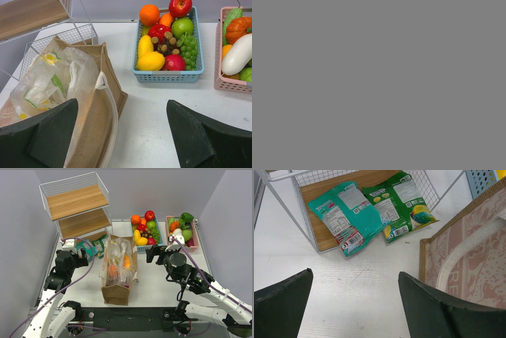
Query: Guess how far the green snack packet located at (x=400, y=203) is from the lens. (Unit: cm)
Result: 37.5 cm
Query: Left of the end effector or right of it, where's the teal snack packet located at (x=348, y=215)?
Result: left
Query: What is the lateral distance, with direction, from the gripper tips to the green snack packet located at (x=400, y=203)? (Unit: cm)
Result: right by 10.1 cm
